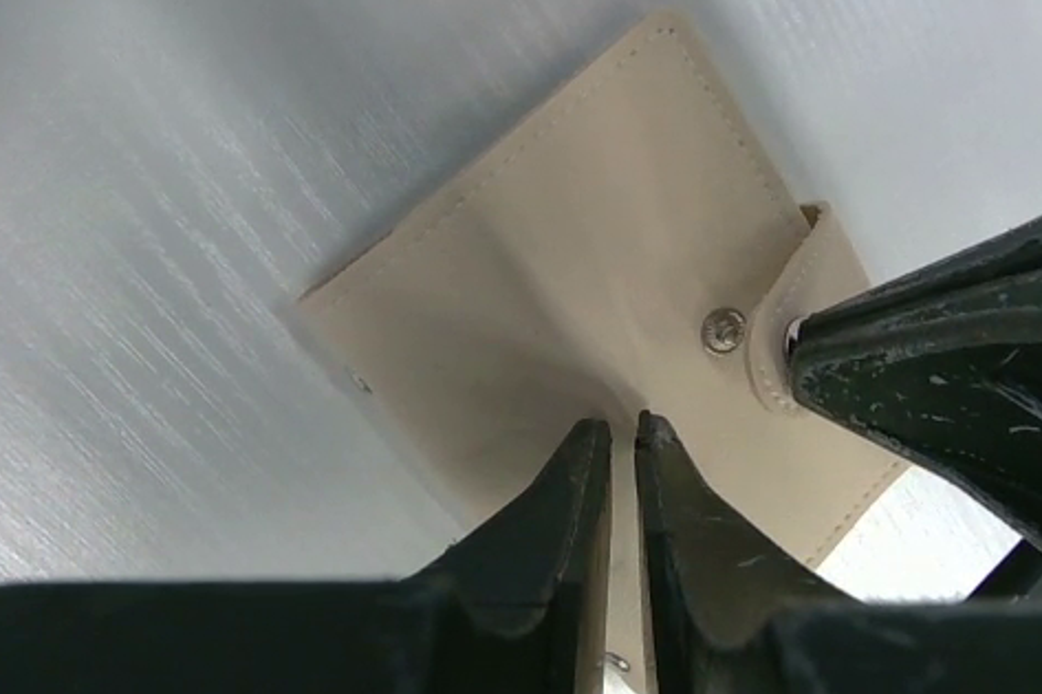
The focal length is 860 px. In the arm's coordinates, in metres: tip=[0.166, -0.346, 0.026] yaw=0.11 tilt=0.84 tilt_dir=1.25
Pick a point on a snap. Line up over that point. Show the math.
Snap: pixel (721, 329)
Spot straight below the gripper: (590, 420)
Error right in the image ≈ 0.019 m
Error up in the image ≈ 0.018 m
Image right, in the arm's axes = (cos(yaw), sin(yaw)) = (cos(0.11), sin(0.11)) = (0.994, 0.110)
Image up, in the arm's axes = (-sin(yaw), cos(yaw)) = (-0.110, 0.994)
Move = error right × image right + error up × image up = 0.019 × (0.994, 0.110) + 0.018 × (-0.110, 0.994) = (0.017, 0.020) m
New position = tip + move = (0.166, -0.346) + (0.017, 0.020) = (0.183, -0.326) m
Length of the move = √(0.017² + 0.020²) = 0.026 m
Already lined up (within 0.02 m)? 0.026 ≥ 0.02, so no
